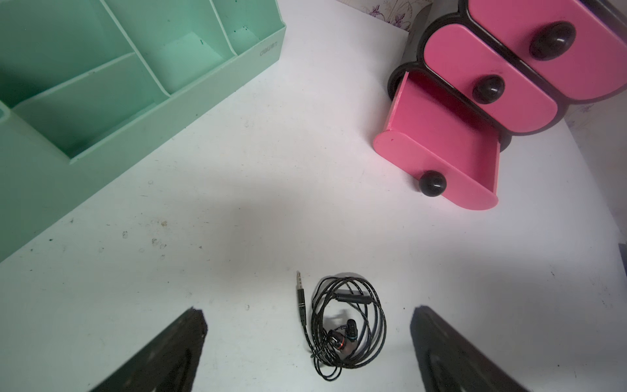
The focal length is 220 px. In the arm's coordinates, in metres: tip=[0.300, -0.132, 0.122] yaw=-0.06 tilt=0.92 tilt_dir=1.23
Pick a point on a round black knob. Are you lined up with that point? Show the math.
Round black knob: at (552, 41)
Where the gripper would land, going straight down: (266, 305)
Gap right in the image ≈ 0.221 m
Gap up in the image ≈ 0.210 m
Image right, in the arm's axes = (cos(yaw), sin(yaw)) = (cos(-0.06), sin(-0.06)) = (0.998, -0.060)
Image up, in the arm's axes = (-sin(yaw), cos(yaw)) = (0.060, 0.998)
Move = gap right · image right + gap up · image up = 0.221 · (0.998, -0.060) + 0.210 · (0.060, 0.998) = (0.233, 0.196) m
New position = tip + move = (0.300, -0.132) + (0.233, 0.196) = (0.533, 0.064) m
Distance to move = √(0.233² + 0.196²) = 0.304 m
Lined up (within 0.02 m)? 0.304 ≥ 0.02, so no
